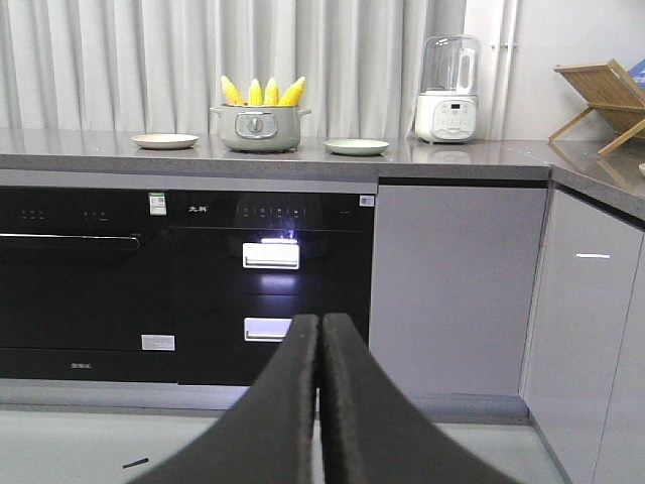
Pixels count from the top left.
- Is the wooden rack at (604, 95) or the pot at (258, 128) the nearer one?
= pot
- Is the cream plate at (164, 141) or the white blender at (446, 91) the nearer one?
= cream plate
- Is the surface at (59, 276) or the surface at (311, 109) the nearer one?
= surface at (59, 276)
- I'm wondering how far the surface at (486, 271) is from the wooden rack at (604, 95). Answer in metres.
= 0.8
